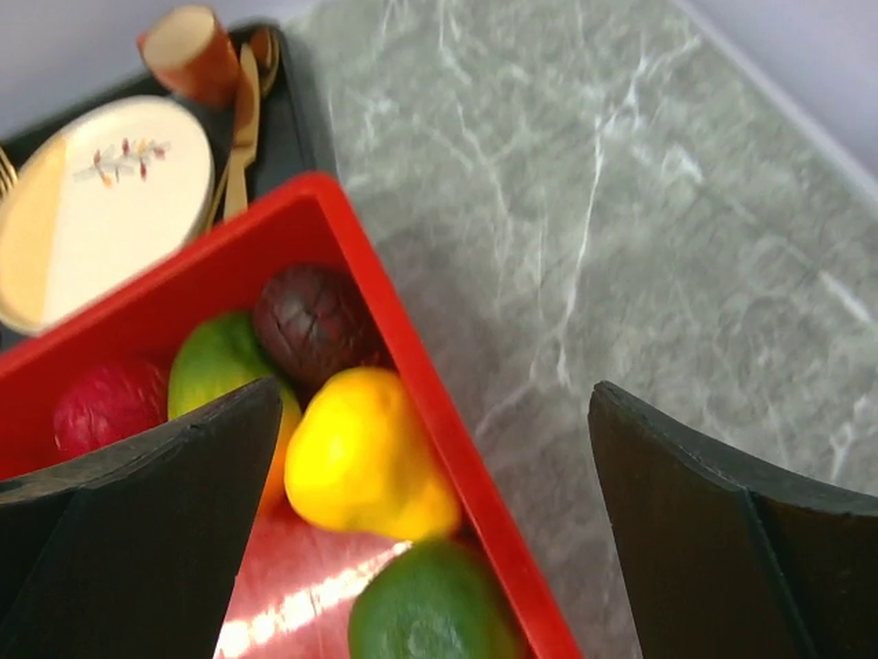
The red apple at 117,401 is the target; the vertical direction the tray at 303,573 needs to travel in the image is up.
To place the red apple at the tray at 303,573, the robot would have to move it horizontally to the right in the image.
